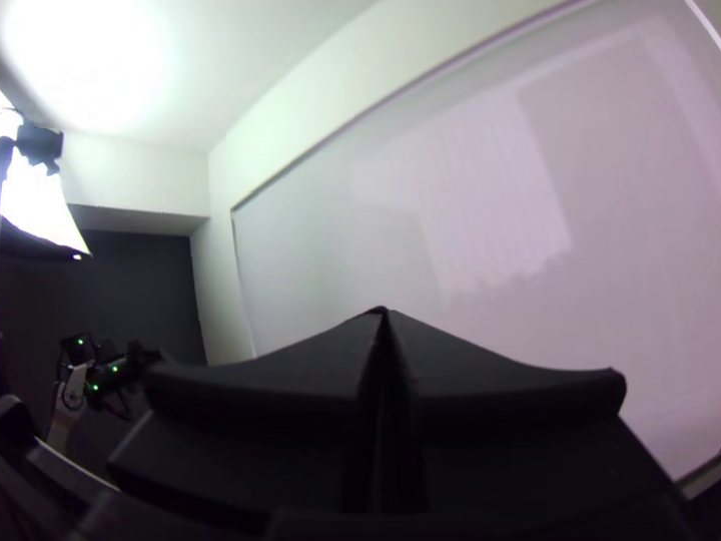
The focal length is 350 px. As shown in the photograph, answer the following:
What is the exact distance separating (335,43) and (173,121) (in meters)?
0.844

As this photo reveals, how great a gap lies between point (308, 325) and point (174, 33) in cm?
114.5

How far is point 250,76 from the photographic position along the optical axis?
3.868 feet

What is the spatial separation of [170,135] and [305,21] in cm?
90.4

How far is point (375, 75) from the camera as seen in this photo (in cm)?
95.3

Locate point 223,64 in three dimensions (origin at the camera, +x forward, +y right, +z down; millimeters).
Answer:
(1076, -547, -768)

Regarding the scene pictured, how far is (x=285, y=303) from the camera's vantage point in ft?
4.167

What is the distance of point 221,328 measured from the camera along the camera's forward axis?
162.4 cm

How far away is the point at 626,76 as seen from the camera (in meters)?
0.510

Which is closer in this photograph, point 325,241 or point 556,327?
point 556,327

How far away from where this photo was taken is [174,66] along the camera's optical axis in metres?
1.003

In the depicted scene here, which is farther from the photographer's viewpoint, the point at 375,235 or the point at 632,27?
the point at 375,235

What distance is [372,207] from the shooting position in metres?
0.993

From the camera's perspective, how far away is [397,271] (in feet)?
3.118

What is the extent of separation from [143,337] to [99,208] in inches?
26.89

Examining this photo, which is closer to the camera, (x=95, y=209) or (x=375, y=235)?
(x=375, y=235)

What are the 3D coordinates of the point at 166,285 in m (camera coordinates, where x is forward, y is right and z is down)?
(1.706, -1.081, 0.108)
